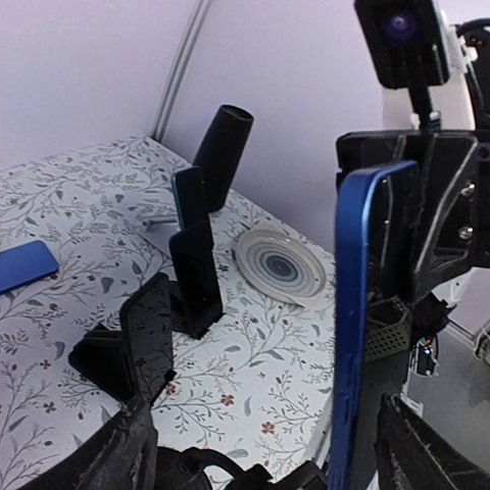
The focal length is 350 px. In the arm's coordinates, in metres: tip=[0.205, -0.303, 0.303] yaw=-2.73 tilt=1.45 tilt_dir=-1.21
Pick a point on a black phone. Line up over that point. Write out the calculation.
Black phone: pixel (190, 245)
Spot straight below the gripper: below the image
Offset right in the image ≈ -0.027 m
Offset up in the image ≈ 0.300 m
Image right, in the arm's axes = (cos(yaw), sin(yaw)) = (cos(-2.73), sin(-2.73)) = (-0.916, -0.400)
Image up, in the arm's axes = (-sin(yaw), cos(yaw)) = (0.400, -0.916)
Move = offset right × image right + offset up × image up = -0.027 × (-0.916, -0.400) + 0.300 × (0.400, -0.916) = (0.145, -0.264) m
Target = tip + move = (0.205, -0.303) + (0.145, -0.264) = (0.350, -0.567) m
Length of the move = √(0.145² + (-0.264)²) = 0.301 m
Lined up before moving (within 0.02 m)? 0.301 ≥ 0.02, so no
